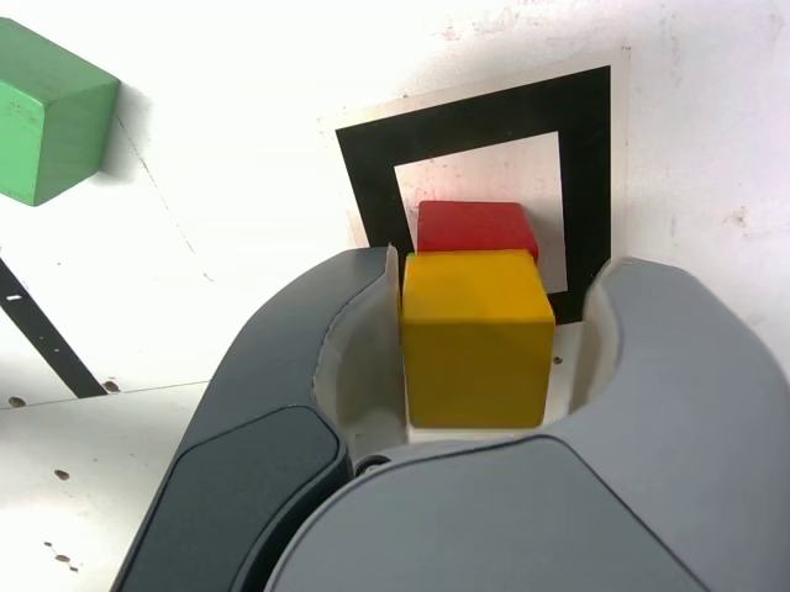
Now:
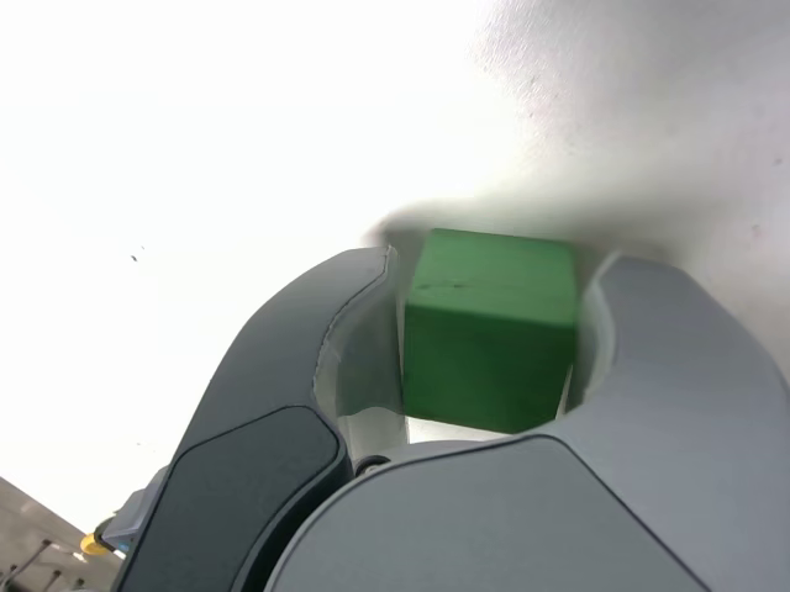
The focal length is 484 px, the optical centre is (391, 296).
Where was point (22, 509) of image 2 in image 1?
out of view
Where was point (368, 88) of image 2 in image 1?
out of view
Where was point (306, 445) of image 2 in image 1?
on the gripper
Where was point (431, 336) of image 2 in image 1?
moved
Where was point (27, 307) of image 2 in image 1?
out of view
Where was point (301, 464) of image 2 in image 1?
on the gripper
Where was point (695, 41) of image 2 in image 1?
out of view
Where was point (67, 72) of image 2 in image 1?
out of view
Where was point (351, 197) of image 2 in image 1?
out of view
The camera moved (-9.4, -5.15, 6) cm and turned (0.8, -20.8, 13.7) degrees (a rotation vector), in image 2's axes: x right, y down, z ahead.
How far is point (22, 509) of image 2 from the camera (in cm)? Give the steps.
Same point in image 1: out of view, so can't triangulate
Depth ≈ 197.7 cm
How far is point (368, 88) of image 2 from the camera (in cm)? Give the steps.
Same point in image 1: out of view, so can't triangulate
Depth ≈ 12.4 cm
